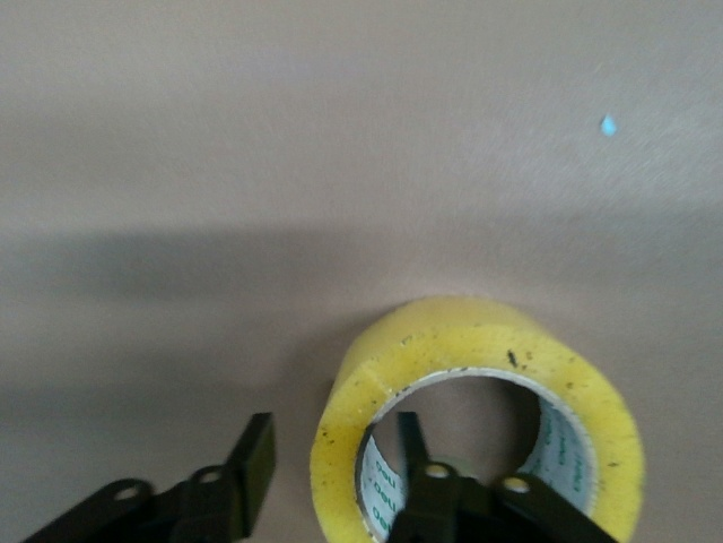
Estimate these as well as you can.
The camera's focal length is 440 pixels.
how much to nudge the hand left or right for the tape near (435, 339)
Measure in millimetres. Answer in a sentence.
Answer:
The lateral move that lines the hand up with the tape near (435, 339) is 33 mm to the right.
